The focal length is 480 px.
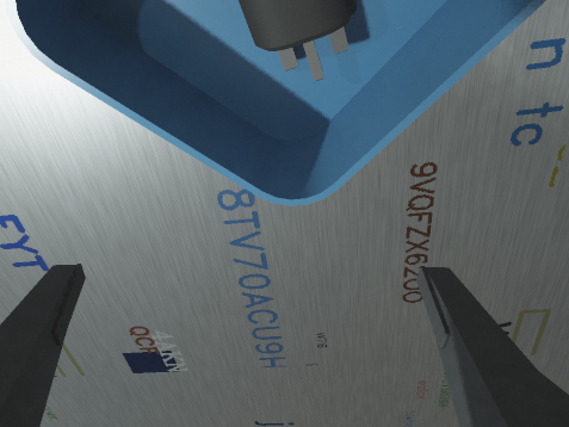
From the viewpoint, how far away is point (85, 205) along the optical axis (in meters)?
0.27

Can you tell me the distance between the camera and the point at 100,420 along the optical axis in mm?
436

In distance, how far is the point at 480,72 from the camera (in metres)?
0.22

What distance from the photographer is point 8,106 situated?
0.753 feet

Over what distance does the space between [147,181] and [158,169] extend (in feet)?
0.04

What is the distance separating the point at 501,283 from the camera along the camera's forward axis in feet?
1.03

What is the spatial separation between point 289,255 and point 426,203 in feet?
0.28

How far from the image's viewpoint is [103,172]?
256 mm

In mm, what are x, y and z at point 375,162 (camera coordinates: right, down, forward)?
(47, -27, 254)

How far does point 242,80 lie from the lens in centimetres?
22.0

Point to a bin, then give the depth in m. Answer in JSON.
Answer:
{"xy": [237, 98], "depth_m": 0.226}

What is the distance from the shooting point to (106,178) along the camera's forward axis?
25.8cm

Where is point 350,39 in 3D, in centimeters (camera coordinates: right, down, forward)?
(2.8, -7.5, 20.9)
